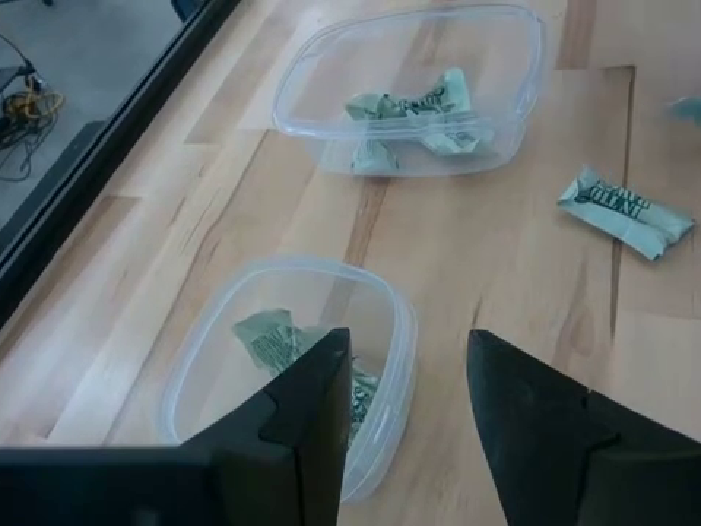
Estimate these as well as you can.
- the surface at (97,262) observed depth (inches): 13
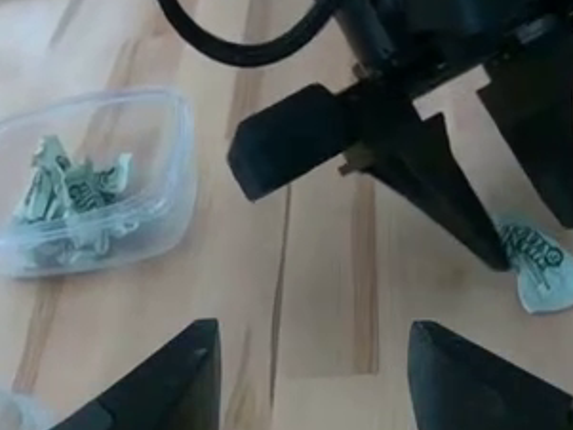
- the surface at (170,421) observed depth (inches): 3
